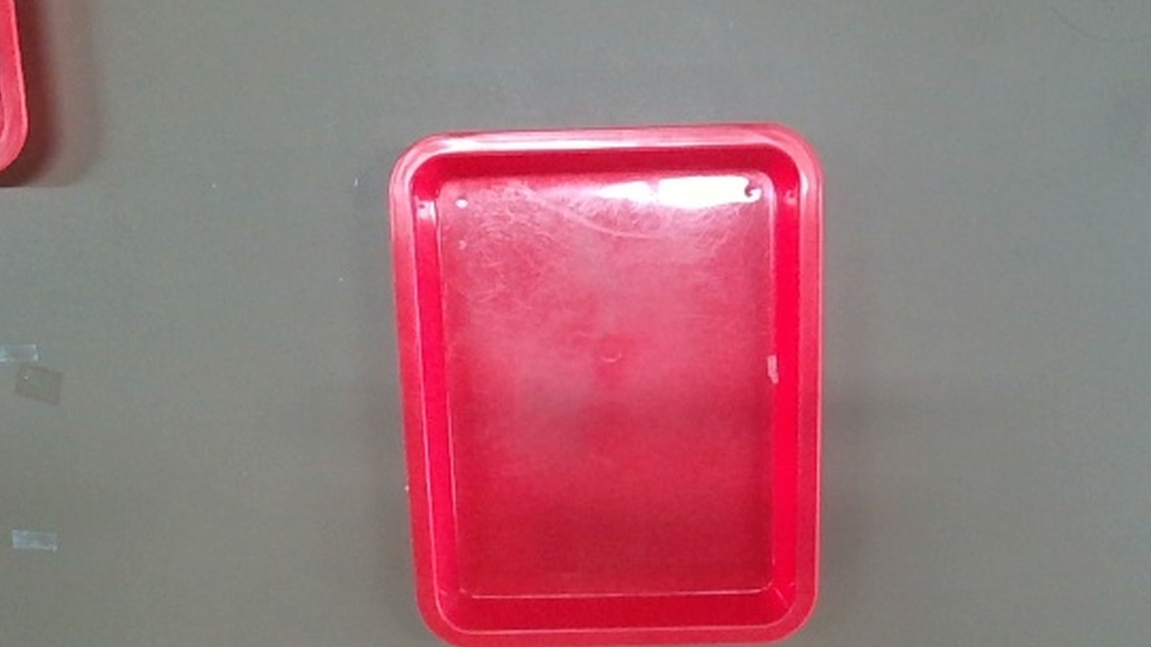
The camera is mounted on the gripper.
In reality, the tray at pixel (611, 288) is 26.5 cm wide.
